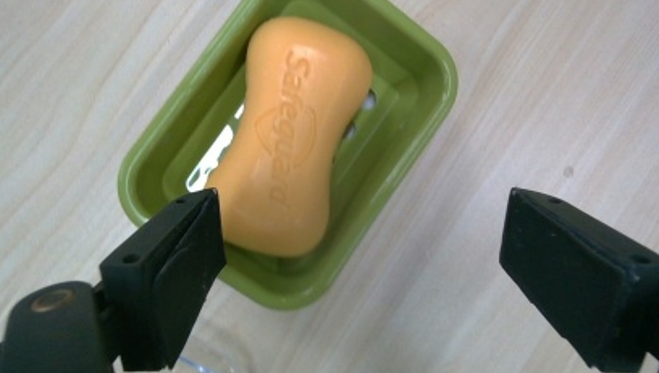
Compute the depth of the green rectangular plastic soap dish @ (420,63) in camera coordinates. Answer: About 15.2 centimeters
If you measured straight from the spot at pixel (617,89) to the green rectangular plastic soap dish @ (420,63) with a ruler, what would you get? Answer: About 13.0 centimeters
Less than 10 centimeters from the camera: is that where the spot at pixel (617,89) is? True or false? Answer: False
